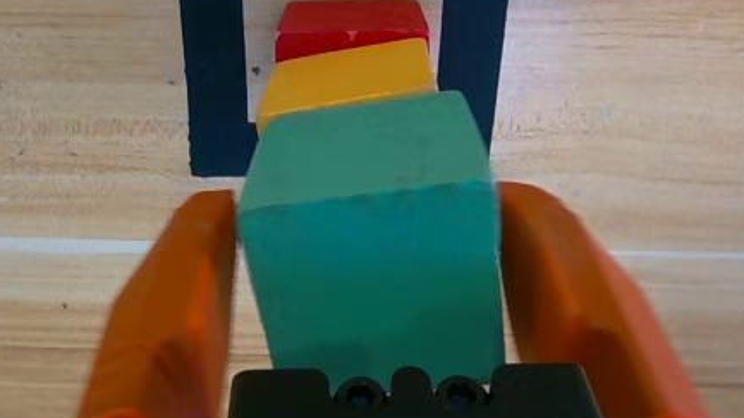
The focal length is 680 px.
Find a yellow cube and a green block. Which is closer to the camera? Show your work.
Yellow cube: pixel (387, 69), depth ≈ 15.6 cm
Green block: pixel (368, 219), depth ≈ 10.7 cm
Depths: 10.7 < 15.6
Answer: green block
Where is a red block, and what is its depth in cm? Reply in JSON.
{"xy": [318, 26], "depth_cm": 17.8}
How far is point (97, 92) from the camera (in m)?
0.224
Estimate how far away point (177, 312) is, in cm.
10.4
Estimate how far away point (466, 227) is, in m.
0.108
